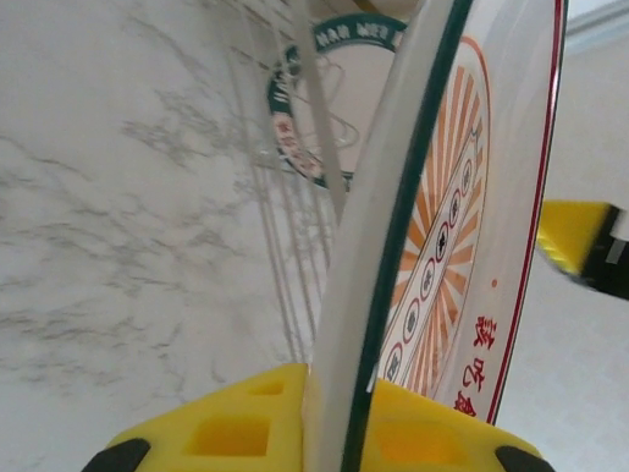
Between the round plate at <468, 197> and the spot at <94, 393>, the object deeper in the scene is the spot at <94, 393>.
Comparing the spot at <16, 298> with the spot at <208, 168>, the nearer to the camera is the spot at <16, 298>.
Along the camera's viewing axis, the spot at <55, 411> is 24 cm out.
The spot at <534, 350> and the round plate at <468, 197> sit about 71 cm from each other.
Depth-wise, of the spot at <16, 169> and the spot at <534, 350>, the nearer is the spot at <16, 169>.
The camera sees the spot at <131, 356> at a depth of 29 cm.
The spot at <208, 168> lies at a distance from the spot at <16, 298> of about 19 cm.
